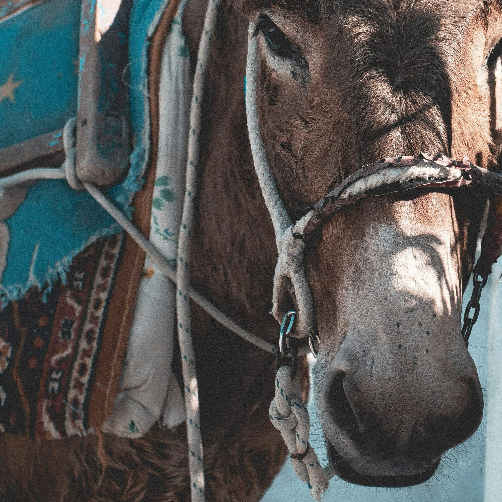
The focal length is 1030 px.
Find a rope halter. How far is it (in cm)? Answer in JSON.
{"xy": [332, 204], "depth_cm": 71.8}
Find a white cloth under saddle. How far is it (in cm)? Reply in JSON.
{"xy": [158, 289], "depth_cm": 92.5}
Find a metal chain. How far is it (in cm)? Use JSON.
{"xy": [472, 307], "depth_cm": 82.0}
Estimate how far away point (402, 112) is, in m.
0.724
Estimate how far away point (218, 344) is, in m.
0.943
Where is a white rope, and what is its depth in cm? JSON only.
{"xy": [185, 248], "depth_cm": 90.8}
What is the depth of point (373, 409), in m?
0.659
